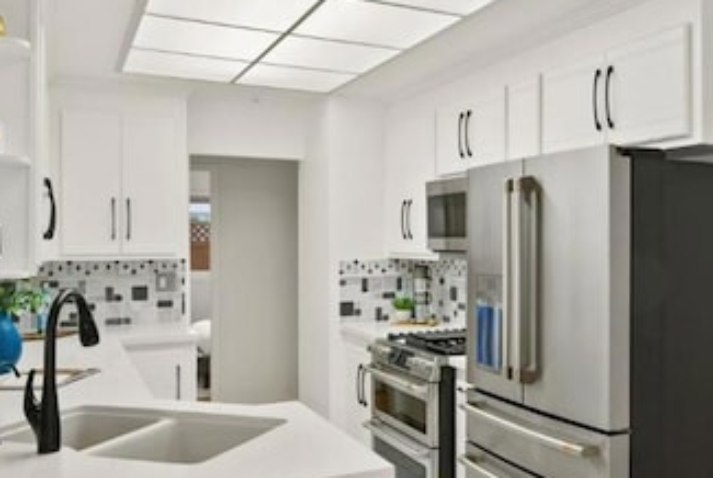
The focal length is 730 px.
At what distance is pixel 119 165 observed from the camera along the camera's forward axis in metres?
4.71

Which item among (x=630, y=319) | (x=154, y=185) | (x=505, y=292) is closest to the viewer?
(x=630, y=319)

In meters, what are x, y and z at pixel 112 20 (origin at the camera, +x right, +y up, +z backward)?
(-1.04, 0.95, -3.38)

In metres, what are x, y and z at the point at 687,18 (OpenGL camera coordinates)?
(1.14, 0.76, -2.37)

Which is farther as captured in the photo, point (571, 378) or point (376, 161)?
point (376, 161)

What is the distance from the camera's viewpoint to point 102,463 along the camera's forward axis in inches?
72.4

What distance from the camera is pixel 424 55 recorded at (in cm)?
374

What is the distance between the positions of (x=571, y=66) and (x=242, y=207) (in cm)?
334

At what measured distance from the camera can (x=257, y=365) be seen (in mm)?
5789

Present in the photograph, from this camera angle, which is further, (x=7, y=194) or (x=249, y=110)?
(x=249, y=110)

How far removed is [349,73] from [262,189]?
1874 millimetres

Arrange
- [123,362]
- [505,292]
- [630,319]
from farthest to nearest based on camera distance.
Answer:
[123,362], [505,292], [630,319]

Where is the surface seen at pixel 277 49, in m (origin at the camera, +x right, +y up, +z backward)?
(-0.37, 0.92, -3.64)

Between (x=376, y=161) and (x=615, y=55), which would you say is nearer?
(x=615, y=55)

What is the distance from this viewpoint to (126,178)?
4.71 m

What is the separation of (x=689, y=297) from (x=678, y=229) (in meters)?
0.23

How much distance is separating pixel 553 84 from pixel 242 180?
319 cm

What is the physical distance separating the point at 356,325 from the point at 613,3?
110 inches

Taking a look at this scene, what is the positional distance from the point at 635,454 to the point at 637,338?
1.21ft

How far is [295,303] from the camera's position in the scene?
5855 millimetres

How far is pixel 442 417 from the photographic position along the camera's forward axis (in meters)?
3.39

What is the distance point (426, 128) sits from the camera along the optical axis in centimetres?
438

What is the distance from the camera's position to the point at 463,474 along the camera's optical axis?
3.31 metres
